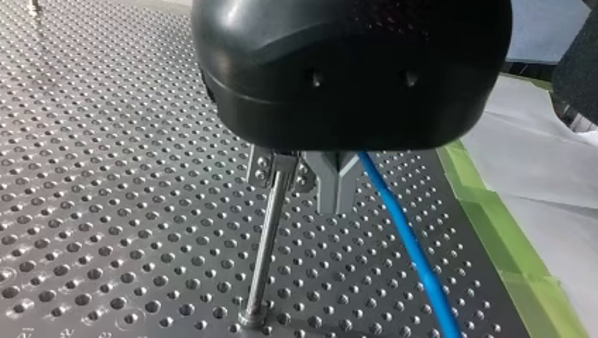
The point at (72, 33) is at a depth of 0.563 metres.
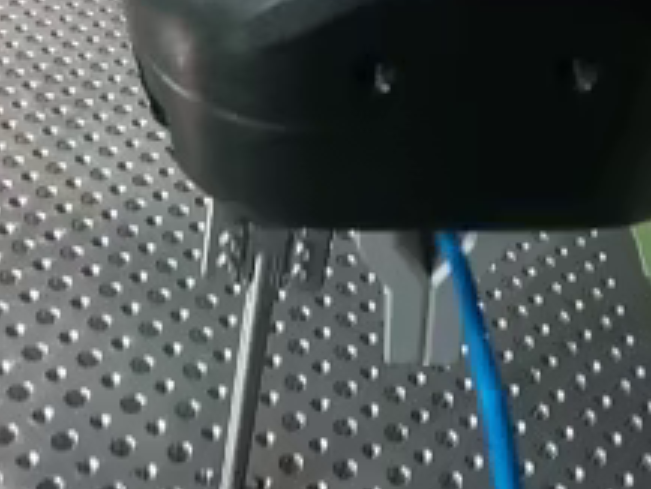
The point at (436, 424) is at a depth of 0.352 metres.
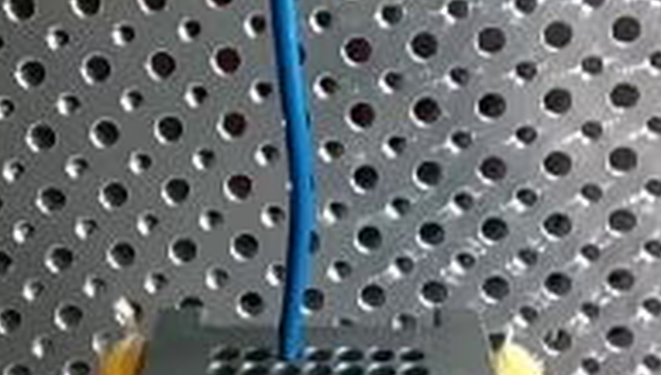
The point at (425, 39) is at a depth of 0.319 metres.
